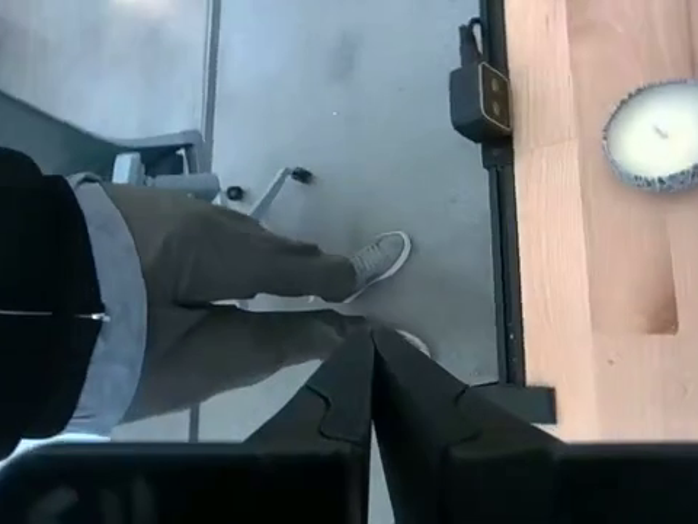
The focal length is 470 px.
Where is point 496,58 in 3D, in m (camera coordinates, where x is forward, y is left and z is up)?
(0.385, -0.119, 0.164)

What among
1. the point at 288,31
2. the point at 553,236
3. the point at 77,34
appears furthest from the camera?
the point at 77,34

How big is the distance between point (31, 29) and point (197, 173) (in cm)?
393.1

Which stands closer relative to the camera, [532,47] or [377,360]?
[377,360]

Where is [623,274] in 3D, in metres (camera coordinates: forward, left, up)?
(0.313, -0.177, -0.008)

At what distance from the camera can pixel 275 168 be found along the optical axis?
182.1cm

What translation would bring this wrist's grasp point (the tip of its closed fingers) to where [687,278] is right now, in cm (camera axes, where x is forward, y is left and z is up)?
(18.2, -19.9, 0.9)

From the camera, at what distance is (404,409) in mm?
73

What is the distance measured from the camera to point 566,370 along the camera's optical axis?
329mm

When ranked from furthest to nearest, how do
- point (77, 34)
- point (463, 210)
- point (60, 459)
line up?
point (77, 34), point (463, 210), point (60, 459)

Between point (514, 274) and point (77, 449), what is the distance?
357mm

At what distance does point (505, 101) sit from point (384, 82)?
1241 millimetres

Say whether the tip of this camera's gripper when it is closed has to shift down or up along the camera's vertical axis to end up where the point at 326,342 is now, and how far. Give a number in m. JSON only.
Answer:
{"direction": "down", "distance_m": 0.177}

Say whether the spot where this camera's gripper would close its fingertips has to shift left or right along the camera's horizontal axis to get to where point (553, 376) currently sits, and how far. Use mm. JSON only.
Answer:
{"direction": "right", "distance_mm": 138}

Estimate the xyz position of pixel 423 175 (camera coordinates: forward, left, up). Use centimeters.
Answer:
(139.4, -21.7, 25.4)

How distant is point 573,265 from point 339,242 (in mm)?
1261

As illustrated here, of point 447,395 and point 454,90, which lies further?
point 454,90

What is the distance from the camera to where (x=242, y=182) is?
6.427ft

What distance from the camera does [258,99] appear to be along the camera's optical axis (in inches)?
76.23

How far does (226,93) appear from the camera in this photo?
2089 mm

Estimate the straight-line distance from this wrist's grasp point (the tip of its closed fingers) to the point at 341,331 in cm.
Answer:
110.6

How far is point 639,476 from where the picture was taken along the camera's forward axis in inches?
1.39

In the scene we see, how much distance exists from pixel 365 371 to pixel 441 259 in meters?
1.282

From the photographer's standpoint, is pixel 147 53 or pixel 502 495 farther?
pixel 147 53

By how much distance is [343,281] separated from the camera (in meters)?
1.337

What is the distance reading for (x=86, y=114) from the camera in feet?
10.341

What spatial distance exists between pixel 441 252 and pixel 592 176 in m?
1.012
